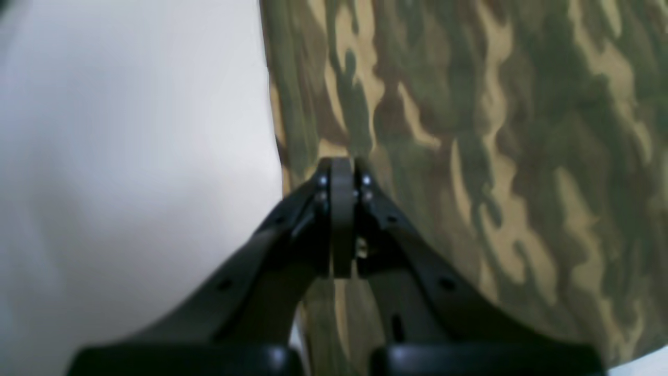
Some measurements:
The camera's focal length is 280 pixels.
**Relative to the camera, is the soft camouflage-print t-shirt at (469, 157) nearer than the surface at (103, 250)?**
Yes

